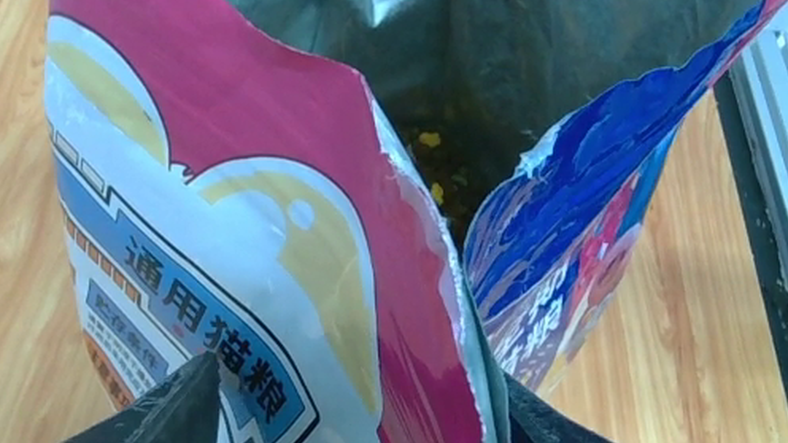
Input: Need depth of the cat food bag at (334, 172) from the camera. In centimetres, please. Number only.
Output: 10.4
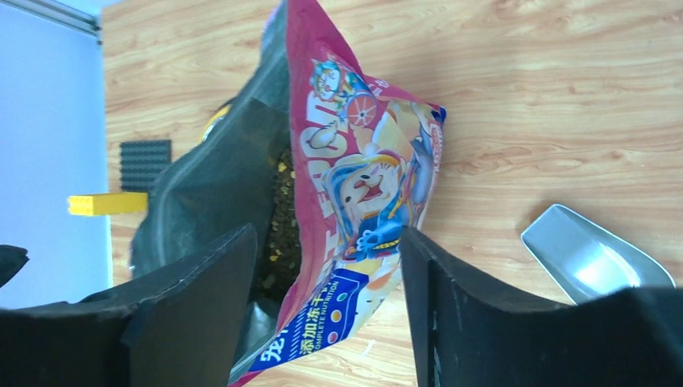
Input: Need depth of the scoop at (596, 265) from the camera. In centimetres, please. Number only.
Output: 37.3
